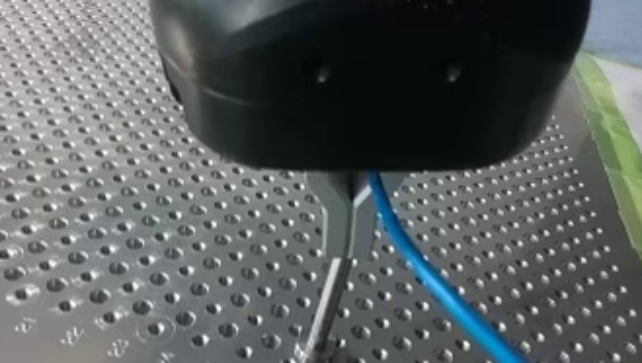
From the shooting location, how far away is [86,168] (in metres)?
0.342

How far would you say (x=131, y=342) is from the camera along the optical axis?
0.805 feet

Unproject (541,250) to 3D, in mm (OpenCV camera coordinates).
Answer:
(136, 43, 369)

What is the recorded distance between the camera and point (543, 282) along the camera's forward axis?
0.349 metres

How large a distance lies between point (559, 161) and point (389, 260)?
0.226m

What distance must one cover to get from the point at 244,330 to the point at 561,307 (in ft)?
0.584

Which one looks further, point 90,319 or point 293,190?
point 293,190

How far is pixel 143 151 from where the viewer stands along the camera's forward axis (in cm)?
36.9

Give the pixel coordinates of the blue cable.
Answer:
(471, 328)

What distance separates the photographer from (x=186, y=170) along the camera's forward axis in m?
0.361

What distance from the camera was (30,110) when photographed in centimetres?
38.1

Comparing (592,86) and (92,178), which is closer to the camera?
(92,178)

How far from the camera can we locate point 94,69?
1.467 feet

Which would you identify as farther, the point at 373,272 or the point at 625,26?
the point at 625,26

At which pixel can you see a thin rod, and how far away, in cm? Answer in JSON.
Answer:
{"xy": [326, 317], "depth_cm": 24.5}

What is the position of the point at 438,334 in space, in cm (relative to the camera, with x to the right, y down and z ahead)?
(5.7, 7.5, 28.9)

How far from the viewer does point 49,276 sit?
0.266 meters

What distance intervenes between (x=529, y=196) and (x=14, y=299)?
0.332 metres

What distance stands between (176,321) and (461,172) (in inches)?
9.84
